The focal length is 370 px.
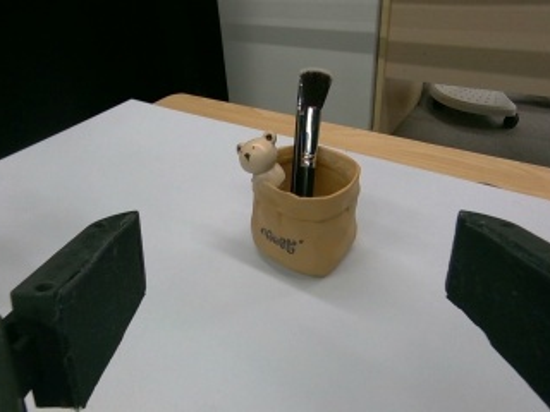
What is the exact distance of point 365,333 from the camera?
248mm

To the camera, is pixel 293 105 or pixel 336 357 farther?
pixel 293 105

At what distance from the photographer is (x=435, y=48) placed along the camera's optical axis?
130.1cm

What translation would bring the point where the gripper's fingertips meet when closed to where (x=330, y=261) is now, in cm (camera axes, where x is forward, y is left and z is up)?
(16.5, -3.6, -3.5)

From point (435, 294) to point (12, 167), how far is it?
1.691 ft

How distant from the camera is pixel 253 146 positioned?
0.833ft

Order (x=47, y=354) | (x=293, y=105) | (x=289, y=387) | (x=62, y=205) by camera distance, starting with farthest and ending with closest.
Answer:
(x=293, y=105) → (x=62, y=205) → (x=289, y=387) → (x=47, y=354)

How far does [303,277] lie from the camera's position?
29.1 centimetres

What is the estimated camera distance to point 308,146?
28.7cm

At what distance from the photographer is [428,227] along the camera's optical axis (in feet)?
1.069

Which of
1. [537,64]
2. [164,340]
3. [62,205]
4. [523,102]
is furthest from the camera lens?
[523,102]

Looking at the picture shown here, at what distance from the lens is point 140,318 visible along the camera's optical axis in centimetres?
27.0

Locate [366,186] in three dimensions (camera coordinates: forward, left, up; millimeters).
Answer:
(381, -93, 20)

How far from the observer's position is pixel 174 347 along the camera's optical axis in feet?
0.818

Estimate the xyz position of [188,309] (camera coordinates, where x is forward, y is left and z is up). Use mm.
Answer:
(274, 64, -77)

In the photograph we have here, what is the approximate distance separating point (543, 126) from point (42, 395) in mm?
2057

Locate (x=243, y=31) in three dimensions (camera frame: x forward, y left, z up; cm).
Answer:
(160.2, 13.8, 75.2)

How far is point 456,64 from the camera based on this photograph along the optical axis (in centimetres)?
130.0

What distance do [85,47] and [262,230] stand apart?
4.512 ft

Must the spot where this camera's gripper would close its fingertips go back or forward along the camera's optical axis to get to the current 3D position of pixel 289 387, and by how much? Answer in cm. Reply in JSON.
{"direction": "forward", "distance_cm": 11.0}

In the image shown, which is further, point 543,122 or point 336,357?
point 543,122

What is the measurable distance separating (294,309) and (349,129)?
32.7cm

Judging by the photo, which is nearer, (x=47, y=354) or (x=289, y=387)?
(x=47, y=354)

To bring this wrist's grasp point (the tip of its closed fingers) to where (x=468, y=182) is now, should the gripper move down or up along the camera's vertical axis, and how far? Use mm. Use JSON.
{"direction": "up", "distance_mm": 29}

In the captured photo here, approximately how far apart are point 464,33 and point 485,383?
1.318 metres

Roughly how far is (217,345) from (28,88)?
1.329m

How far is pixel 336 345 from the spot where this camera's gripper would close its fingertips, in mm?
158
